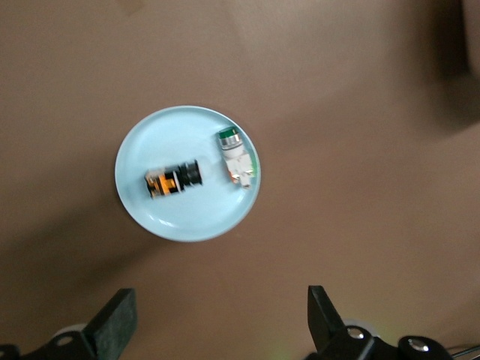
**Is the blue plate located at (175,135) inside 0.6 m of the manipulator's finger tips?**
yep

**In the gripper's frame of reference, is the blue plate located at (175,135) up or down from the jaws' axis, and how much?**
up: 0.105 m

